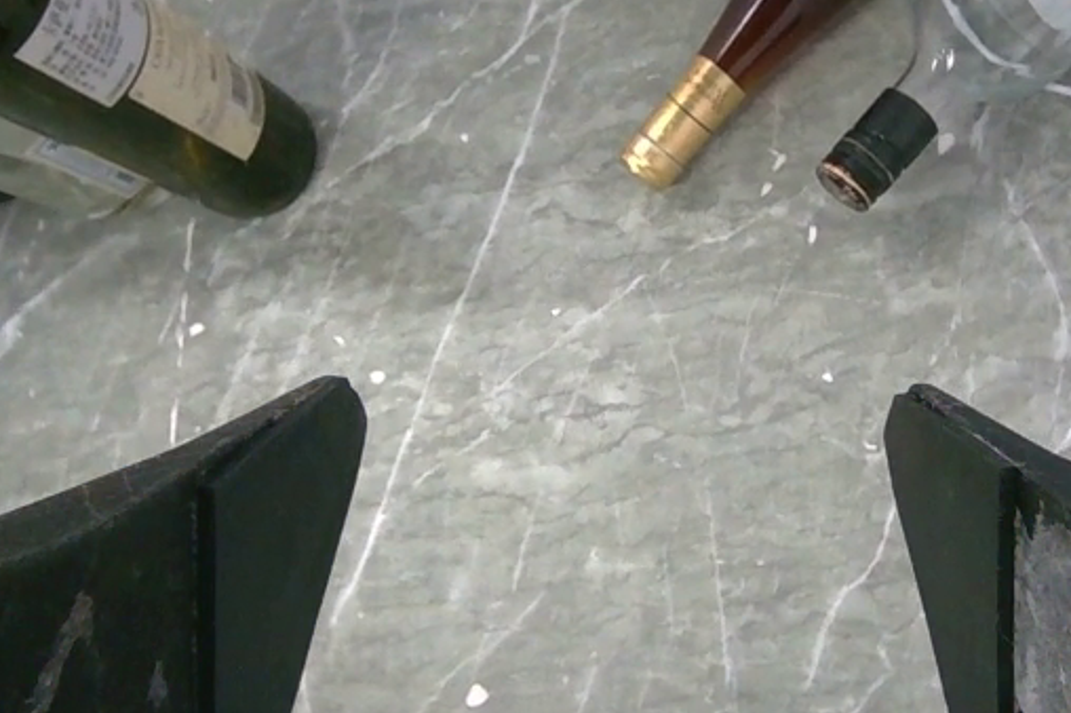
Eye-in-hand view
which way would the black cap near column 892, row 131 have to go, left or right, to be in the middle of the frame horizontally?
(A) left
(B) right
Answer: A
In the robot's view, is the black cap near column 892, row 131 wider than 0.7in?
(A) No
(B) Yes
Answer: B
